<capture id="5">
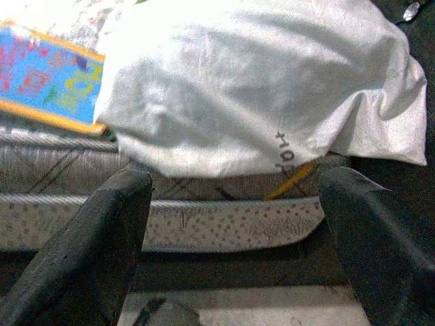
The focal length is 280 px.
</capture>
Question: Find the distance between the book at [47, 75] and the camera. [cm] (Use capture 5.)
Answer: 34.7 cm

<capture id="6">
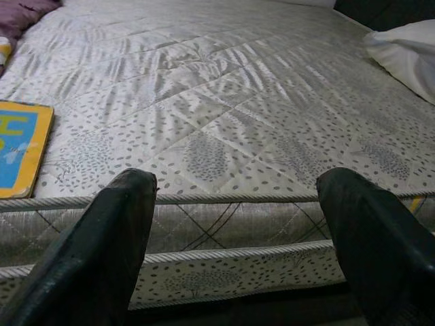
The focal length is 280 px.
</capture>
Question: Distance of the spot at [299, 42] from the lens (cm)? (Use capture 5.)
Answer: 25.5 cm

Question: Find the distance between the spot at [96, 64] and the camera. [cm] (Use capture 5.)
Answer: 38.3 cm

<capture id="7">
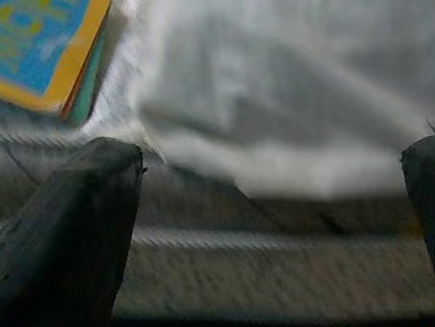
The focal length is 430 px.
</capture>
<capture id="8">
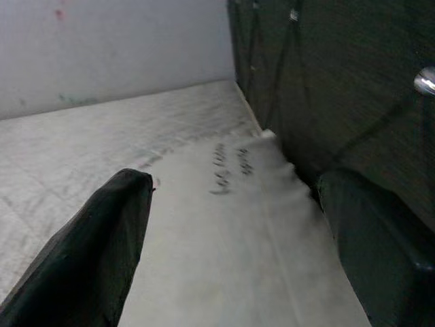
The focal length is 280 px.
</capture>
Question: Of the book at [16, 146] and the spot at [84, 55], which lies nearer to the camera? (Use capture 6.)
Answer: the book at [16, 146]

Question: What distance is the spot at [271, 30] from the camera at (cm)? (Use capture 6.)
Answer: 95.6 cm

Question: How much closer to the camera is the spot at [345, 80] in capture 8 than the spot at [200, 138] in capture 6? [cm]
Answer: 9.2 cm

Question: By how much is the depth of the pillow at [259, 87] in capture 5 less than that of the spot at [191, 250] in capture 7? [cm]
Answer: 8.1 cm

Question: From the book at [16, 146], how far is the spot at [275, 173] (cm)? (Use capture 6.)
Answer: 32.7 cm

